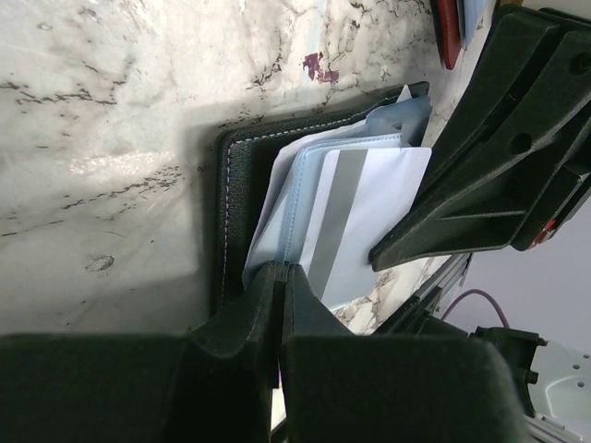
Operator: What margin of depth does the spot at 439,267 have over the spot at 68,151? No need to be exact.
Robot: The camera's distance to the spot at 439,267 is greater than its distance to the spot at 68,151 by 43 centimeters.
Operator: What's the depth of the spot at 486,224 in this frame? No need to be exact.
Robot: The estimated depth of the spot at 486,224 from the camera is 19 centimeters.
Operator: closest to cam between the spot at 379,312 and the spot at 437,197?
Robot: Looking at the spot at 379,312 and the spot at 437,197, what sits nearer the lens is the spot at 437,197.
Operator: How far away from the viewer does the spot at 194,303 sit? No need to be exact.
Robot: The spot at 194,303 lies at roughly 13 centimeters from the camera.
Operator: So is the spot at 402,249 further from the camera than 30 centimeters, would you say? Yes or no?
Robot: no
